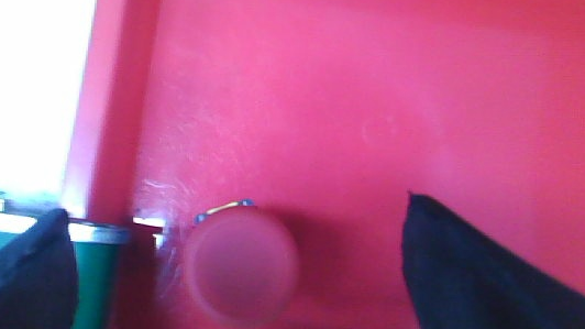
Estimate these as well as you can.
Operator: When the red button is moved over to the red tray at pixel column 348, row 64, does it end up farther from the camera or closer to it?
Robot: farther
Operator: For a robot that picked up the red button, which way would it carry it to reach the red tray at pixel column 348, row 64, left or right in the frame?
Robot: right
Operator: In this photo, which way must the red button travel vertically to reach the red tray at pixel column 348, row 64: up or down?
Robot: up
